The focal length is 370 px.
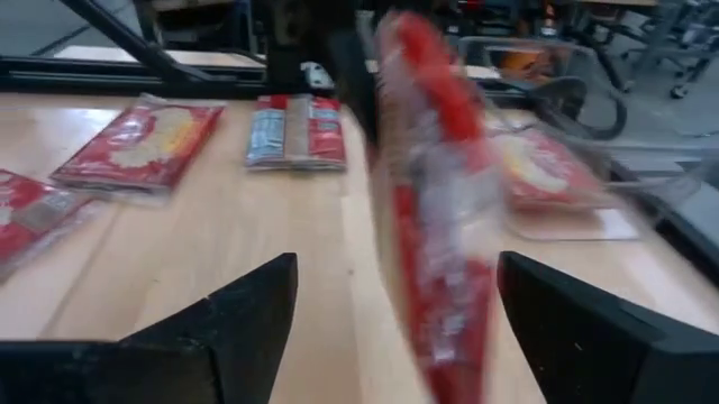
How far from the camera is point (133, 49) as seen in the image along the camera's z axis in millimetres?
426

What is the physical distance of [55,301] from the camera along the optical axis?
9.16 inches

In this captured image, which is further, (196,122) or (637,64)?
(637,64)

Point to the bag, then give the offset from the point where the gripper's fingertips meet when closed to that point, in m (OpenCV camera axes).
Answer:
(437, 213), offset (0.011, -0.016, -0.003)

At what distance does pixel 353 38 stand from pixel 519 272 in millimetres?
113

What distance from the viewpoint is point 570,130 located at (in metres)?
0.476

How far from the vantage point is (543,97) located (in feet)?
1.777

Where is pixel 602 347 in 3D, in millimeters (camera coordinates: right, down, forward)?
(44, 26, 66)

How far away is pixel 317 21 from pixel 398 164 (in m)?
0.072

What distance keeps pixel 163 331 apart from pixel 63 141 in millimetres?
423

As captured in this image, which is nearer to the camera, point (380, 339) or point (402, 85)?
point (402, 85)

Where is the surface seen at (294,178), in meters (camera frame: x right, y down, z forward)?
(-0.065, -0.024, 0.356)

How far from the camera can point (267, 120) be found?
0.416m

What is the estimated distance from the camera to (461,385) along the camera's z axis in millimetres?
89

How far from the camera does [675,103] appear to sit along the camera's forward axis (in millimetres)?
2916

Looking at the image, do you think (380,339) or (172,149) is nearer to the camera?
(380,339)

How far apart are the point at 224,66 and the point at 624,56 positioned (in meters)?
3.883

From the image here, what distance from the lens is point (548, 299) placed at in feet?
0.267
